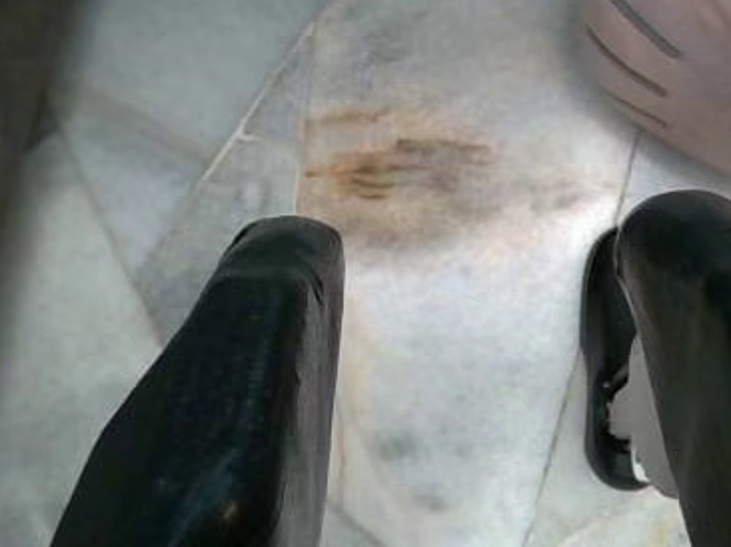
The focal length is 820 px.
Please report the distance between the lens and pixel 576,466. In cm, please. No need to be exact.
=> 62
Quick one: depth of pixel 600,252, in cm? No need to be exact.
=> 60
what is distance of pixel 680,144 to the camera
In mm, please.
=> 546
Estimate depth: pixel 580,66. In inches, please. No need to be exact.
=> 24
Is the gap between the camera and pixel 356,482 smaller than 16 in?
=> No.
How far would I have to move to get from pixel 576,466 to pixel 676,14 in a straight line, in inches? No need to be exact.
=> 14
